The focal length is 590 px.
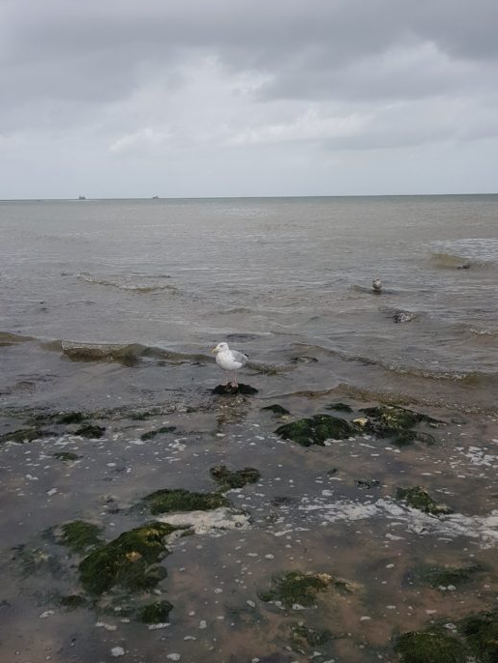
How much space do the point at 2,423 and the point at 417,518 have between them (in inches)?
267

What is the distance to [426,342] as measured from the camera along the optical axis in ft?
50.1

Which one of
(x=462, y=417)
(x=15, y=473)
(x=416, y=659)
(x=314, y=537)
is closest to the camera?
(x=416, y=659)

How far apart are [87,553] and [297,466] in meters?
3.10

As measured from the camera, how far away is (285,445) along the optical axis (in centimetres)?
901

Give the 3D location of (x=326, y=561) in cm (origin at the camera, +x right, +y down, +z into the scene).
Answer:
(75, 223, 611)

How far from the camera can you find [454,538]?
6.48 m

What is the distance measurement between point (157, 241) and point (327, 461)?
43278 mm

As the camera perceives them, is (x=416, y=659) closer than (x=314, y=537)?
Yes

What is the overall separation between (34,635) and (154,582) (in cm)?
113

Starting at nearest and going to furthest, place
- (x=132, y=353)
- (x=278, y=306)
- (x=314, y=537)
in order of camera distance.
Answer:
(x=314, y=537), (x=132, y=353), (x=278, y=306)

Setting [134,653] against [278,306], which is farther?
[278,306]

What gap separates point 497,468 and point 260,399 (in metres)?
4.42

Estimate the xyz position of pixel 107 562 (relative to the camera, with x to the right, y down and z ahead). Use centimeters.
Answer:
(-138, 224, 599)

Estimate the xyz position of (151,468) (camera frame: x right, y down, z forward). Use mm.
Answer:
(-1338, 1846, 8261)

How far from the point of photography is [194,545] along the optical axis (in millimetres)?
6432

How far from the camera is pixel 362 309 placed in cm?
1943

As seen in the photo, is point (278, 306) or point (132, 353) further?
point (278, 306)

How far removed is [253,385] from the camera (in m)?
12.2

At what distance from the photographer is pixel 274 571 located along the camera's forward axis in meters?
5.96

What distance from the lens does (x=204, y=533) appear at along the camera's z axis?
21.8ft

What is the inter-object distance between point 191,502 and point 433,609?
2.92m

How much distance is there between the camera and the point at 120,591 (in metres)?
5.69
